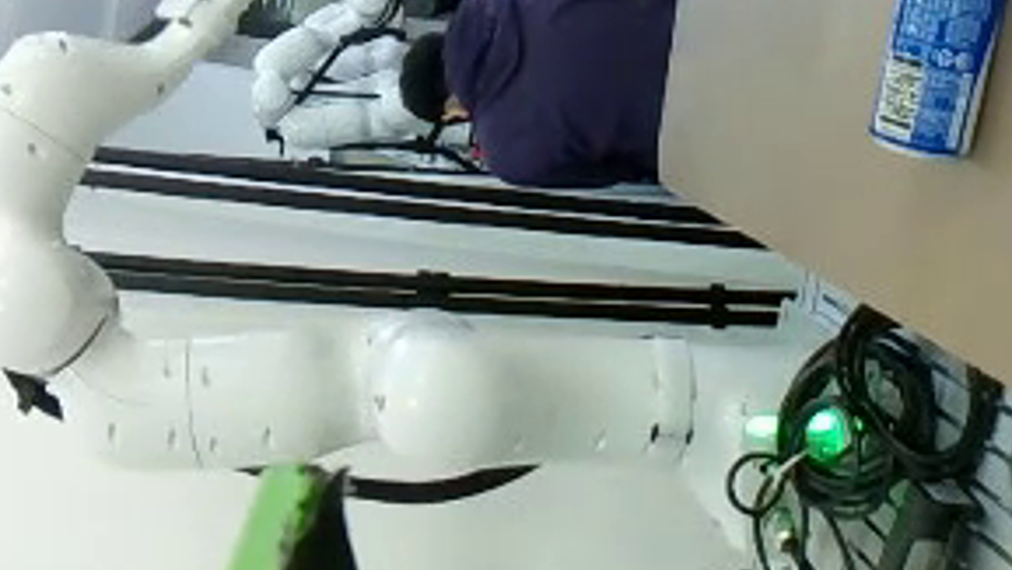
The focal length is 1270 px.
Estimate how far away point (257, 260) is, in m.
1.724
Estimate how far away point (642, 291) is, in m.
1.777
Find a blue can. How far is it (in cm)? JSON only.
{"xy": [950, 22], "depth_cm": 59.3}
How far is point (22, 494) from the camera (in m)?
1.402
